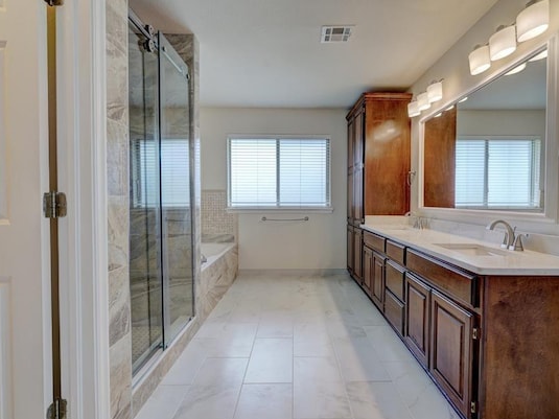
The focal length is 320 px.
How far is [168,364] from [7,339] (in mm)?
1097

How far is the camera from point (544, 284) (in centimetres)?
135

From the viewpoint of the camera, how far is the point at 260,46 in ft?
9.19

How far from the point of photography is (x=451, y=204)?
2737 millimetres

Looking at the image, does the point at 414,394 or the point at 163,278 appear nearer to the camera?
the point at 414,394

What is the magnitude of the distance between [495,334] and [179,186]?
2.25m

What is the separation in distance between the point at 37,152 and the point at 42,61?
337 millimetres

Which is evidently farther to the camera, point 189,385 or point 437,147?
point 437,147

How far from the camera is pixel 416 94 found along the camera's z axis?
3502 mm

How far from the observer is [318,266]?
4.75 m

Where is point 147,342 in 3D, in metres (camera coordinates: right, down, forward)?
(-0.85, 0.87, 2.14)

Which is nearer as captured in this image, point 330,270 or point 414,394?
point 414,394

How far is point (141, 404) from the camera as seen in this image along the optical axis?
5.94 ft

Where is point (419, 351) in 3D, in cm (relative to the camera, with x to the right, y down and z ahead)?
(93, 94, 205)

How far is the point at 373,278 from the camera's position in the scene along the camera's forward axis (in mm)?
3220

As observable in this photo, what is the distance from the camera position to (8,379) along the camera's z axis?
128 cm

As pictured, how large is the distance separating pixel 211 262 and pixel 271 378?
162cm

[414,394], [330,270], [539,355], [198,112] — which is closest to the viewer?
[539,355]

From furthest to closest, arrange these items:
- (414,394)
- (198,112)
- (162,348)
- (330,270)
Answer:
(330,270) → (198,112) → (162,348) → (414,394)

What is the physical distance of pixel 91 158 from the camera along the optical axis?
1253mm

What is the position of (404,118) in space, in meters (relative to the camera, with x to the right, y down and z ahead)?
(1.51, -1.09, 3.68)

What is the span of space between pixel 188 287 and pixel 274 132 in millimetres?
2770

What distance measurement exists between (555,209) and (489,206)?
597mm
